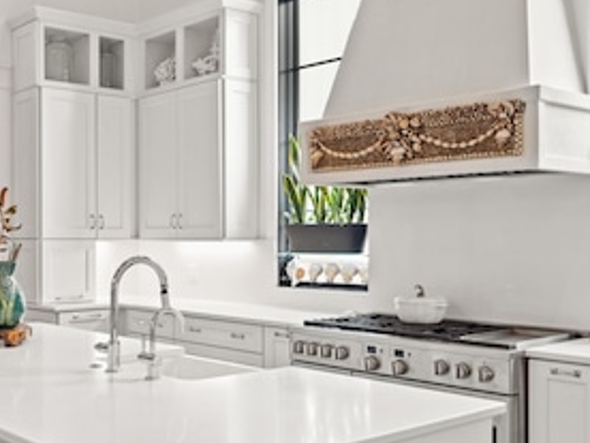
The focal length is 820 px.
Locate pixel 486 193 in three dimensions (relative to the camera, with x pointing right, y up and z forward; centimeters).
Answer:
(92, 13, 432)

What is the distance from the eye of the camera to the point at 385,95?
4.15 meters

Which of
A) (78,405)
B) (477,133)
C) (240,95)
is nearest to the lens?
(78,405)

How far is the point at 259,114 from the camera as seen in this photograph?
17.8 ft

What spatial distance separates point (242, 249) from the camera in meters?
5.58

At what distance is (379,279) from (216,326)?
96cm

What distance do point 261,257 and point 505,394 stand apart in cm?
227

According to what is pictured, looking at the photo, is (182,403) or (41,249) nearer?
(182,403)

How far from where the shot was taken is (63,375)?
2560mm

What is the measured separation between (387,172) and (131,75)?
2587mm

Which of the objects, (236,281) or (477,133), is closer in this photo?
(477,133)

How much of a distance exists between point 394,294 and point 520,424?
1.26 meters

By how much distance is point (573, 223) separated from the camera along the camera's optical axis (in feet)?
13.2

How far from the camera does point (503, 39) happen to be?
12.3 ft

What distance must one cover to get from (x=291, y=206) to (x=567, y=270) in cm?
176

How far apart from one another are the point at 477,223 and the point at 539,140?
2.85 ft

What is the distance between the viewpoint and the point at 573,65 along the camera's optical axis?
398 cm

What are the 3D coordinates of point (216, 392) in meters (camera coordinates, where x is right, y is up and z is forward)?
(-0.23, -0.50, 2.37)

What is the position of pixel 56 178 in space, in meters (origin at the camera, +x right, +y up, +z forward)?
(-1.61, 0.29, 5.43)

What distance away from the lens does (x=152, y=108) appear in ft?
18.8

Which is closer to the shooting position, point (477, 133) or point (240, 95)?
point (477, 133)

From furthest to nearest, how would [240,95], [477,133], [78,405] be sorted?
[240,95]
[477,133]
[78,405]

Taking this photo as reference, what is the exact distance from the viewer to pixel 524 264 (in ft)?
13.7
